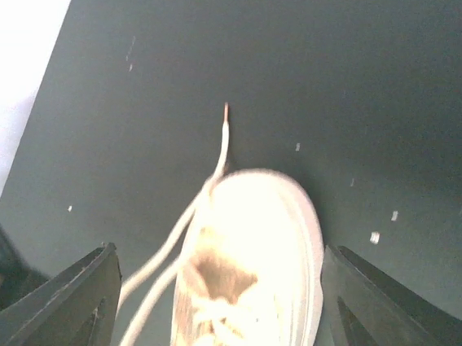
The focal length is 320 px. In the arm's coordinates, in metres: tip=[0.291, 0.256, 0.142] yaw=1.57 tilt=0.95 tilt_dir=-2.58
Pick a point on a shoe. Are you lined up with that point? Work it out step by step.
Shoe: at (246, 268)
Going straight down, the gripper lands at: (349, 257)
Error right in the picture ≈ -0.050 m
Error up in the picture ≈ -0.006 m
Picture right, in the arm's axes = (cos(yaw), sin(yaw)) = (cos(1.57), sin(1.57)) = (0.001, 1.000)
Picture up, in the arm's axes = (-sin(yaw), cos(yaw)) = (-1.000, 0.001)
Move = error right × picture right + error up × picture up = -0.050 × (0.001, 1.000) + (-0.006) × (-1.000, 0.001) = (0.006, -0.050) m
New position = tip + move = (0.291, 0.256) + (0.006, -0.050) = (0.297, 0.206) m
Distance to move = √(0.006² + (-0.050)²) = 0.050 m
Lined up (within 0.02 m)? 0.050 ≥ 0.02, so no
